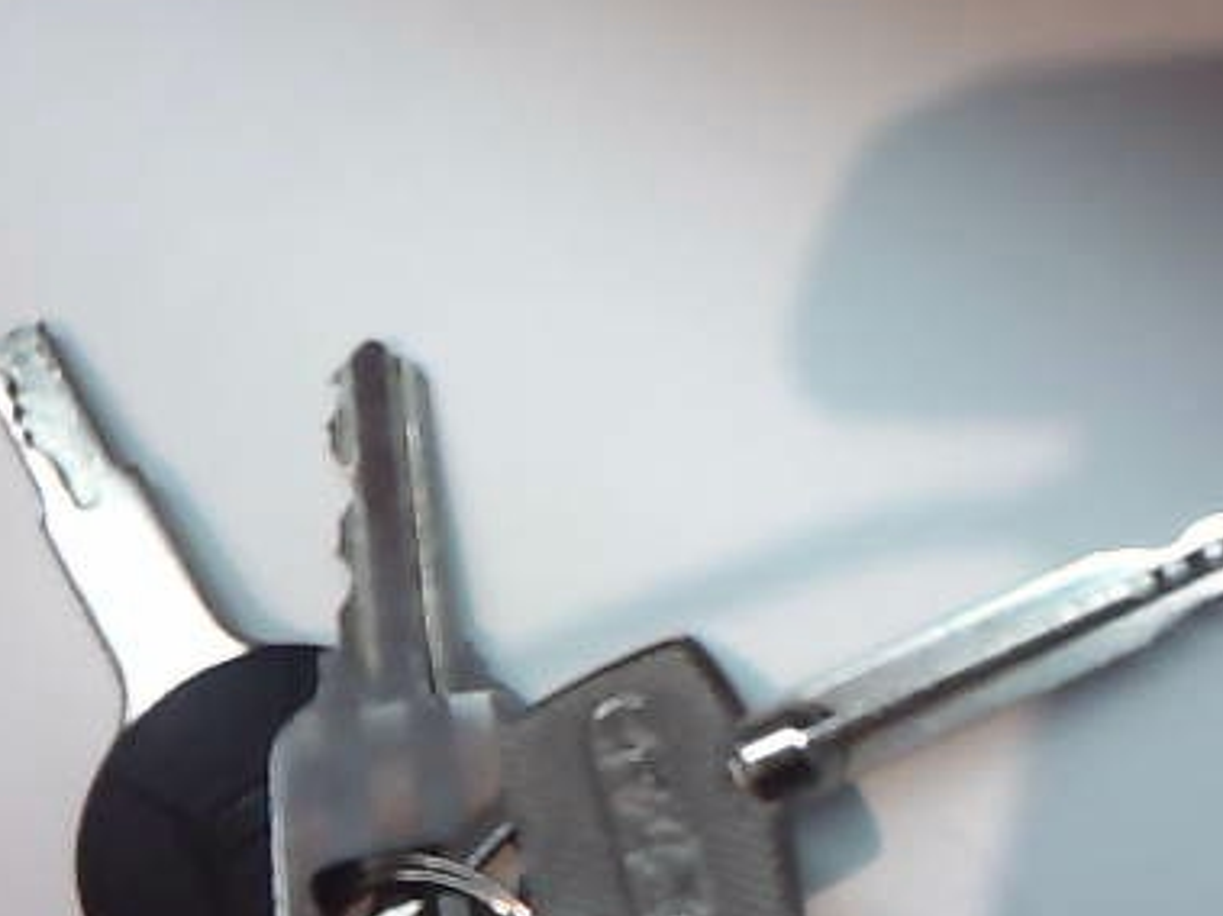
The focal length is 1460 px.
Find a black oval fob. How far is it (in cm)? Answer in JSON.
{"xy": [172, 836], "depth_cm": 11.1}
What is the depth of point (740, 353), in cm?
11.7
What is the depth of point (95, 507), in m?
0.127
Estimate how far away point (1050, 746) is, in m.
0.106
